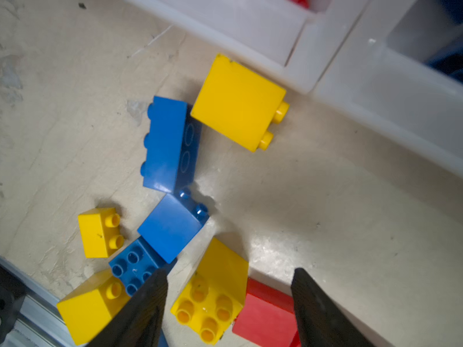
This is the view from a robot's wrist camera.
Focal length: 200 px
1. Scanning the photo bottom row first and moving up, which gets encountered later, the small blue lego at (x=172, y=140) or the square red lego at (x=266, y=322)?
the small blue lego
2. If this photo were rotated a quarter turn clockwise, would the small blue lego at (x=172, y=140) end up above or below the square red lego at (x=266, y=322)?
above
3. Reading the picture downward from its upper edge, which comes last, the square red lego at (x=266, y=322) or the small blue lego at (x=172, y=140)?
the square red lego
